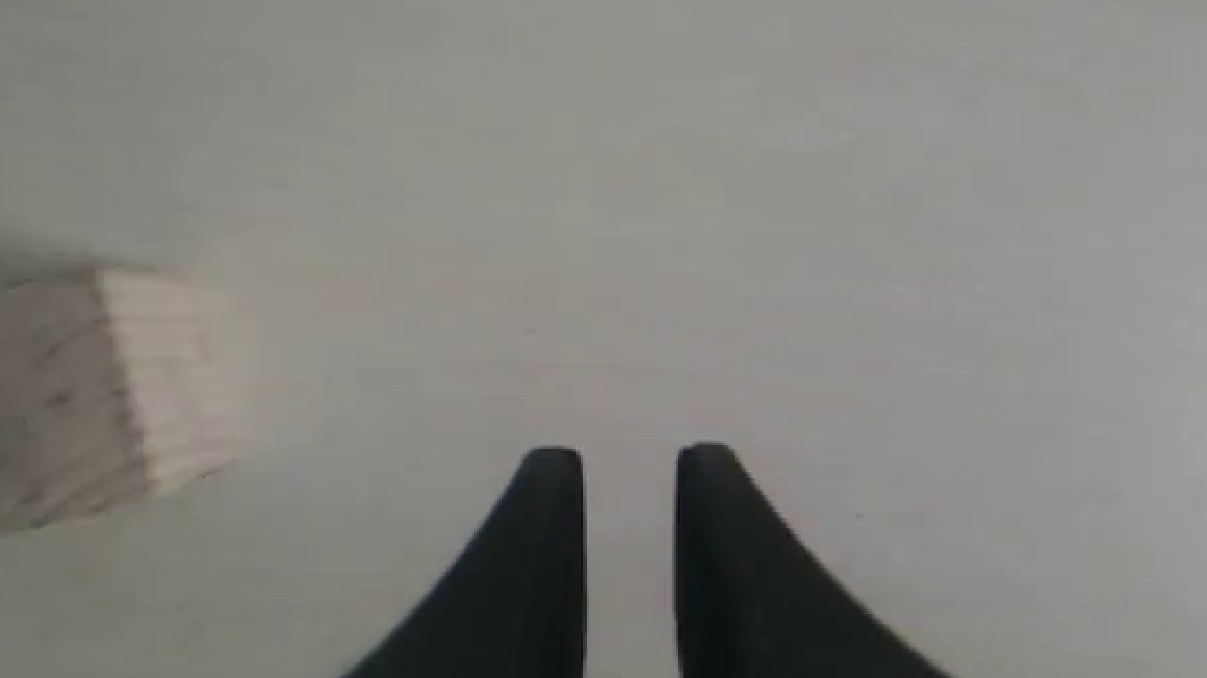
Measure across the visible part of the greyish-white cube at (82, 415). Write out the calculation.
Real span ≈ 4.6 cm
Opposite edges: (64, 279), (95, 510)
Span in pixels = √((95 − 64)² + (510 − 279)²) = 233 px
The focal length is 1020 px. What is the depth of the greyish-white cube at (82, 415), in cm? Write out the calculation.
Distance from the camera = focal length × real span / span in pixels = 1020 × 4.6 / 233 = 20.1 cm
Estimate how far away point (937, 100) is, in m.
0.276
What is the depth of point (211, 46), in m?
0.260
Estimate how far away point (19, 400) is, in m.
0.204
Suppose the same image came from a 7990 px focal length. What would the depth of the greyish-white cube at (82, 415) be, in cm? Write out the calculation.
Distance from the camera = focal length × real span / span in pixels = 7990 × 4.6 / 233 = 157.7 cm
